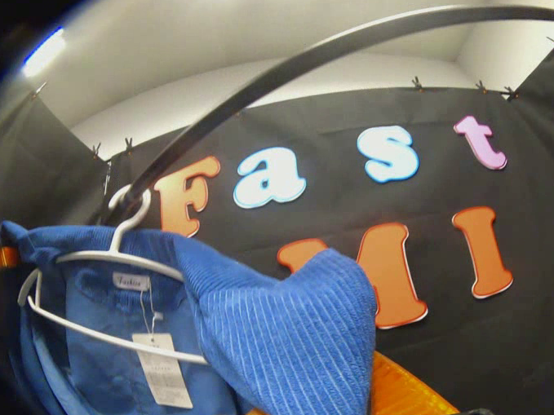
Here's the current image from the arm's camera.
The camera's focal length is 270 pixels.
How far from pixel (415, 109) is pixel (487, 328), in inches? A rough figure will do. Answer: 34
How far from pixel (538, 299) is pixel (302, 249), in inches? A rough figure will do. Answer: 28
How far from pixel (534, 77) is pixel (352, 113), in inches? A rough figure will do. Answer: 39
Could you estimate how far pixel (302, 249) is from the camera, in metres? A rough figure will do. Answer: 0.66
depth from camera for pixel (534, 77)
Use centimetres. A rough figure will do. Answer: 64
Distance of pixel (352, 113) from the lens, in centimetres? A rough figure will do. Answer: 85
